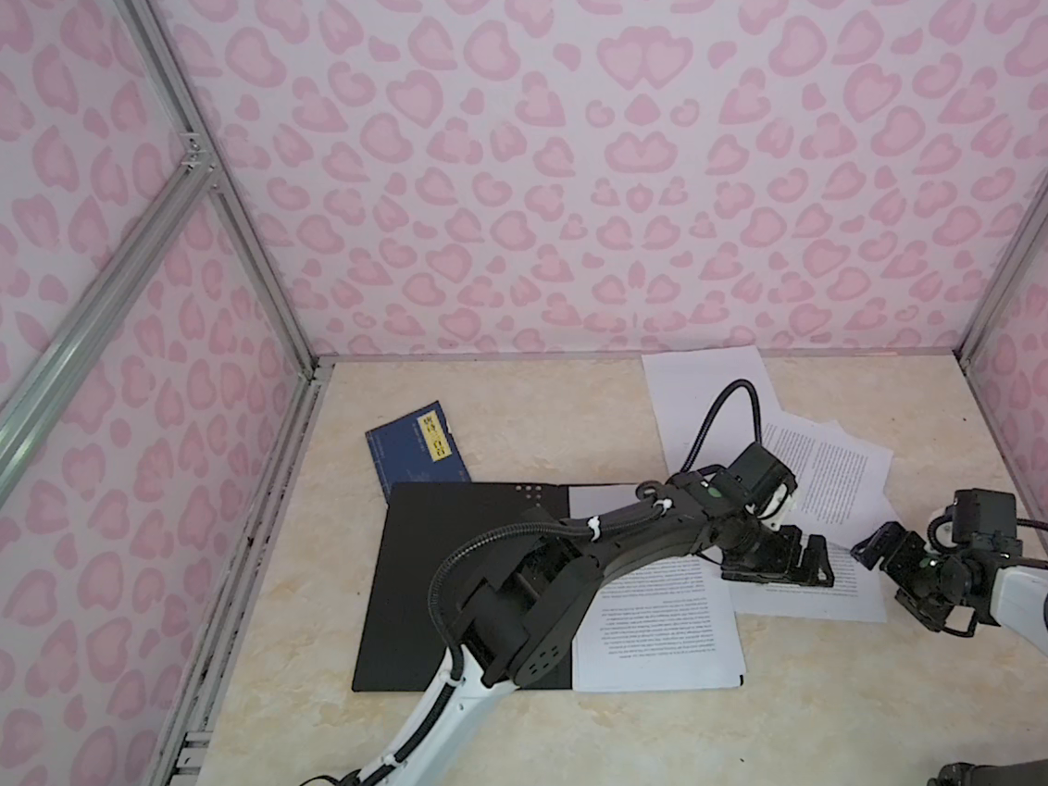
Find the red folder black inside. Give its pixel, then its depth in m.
(422, 510), 1.042 m
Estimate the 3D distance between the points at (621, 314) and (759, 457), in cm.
49.7
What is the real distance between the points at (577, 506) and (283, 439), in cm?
54.2
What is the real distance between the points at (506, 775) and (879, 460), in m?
0.706
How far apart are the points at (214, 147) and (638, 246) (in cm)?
61.5
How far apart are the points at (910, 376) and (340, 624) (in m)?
0.996
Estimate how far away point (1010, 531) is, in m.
0.729
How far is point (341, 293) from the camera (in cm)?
116.3
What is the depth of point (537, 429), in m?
1.131
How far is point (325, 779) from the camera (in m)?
0.733
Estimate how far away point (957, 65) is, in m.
0.892
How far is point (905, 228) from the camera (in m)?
1.072
